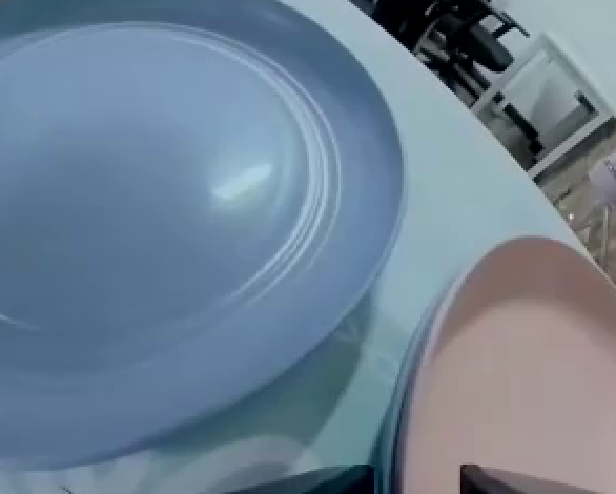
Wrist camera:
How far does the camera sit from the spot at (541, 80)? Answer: 213.6 cm or so.
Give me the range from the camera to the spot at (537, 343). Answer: About 13.5 cm.
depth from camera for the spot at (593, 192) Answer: About 50.0 cm.
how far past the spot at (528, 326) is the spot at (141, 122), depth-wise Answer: 2.4 cm farther.
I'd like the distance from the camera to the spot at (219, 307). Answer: About 12.3 cm from the camera.
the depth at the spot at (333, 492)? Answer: Looks like 7.5 cm.
